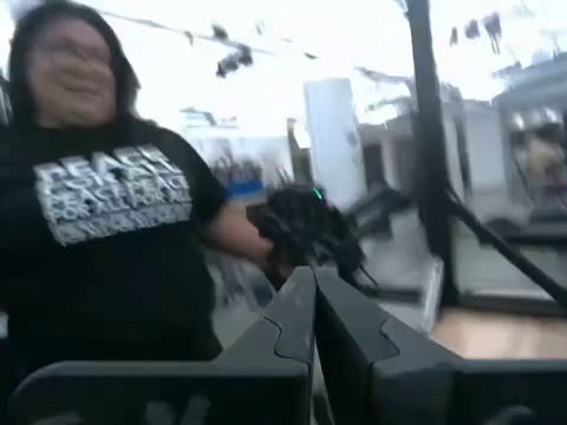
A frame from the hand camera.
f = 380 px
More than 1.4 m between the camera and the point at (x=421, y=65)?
no

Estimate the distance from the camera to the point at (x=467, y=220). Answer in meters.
0.76 m

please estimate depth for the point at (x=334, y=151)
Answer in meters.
4.51 m

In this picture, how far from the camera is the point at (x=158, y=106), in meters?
4.09 m

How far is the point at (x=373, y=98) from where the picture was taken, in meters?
4.52 m

